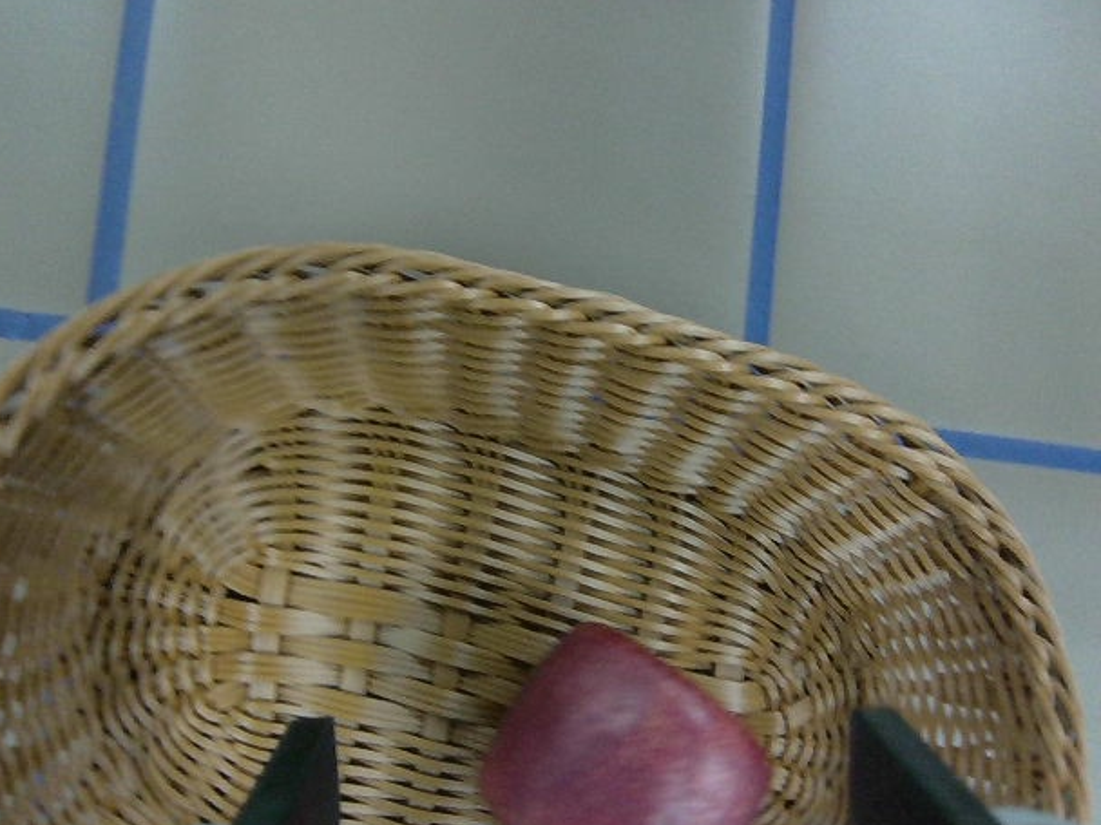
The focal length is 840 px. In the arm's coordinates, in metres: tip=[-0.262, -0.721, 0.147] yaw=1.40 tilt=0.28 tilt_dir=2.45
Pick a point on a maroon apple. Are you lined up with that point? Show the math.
Maroon apple: pixel (616, 764)
Where the gripper would land: (508, 646)
Offset right in the picture ≈ 0.026 m
Offset up in the picture ≈ -0.029 m
Picture right, in the arm's axes = (cos(yaw), sin(yaw)) = (cos(1.40), sin(1.40)) = (0.170, 0.985)
Picture up, in the arm's axes = (-sin(yaw), cos(yaw)) = (-0.985, 0.170)
Move = offset right · picture right + offset up · picture up = 0.026 · (0.170, 0.985) + (-0.029) · (-0.985, 0.170) = (0.033, 0.021) m
Target = tip + move = (-0.262, -0.721) + (0.033, 0.021) = (-0.229, -0.700) m
Distance to move = √(0.033² + 0.021²) = 0.039 m
Lined up (within 0.02 m)? 0.039 ≥ 0.02, so no
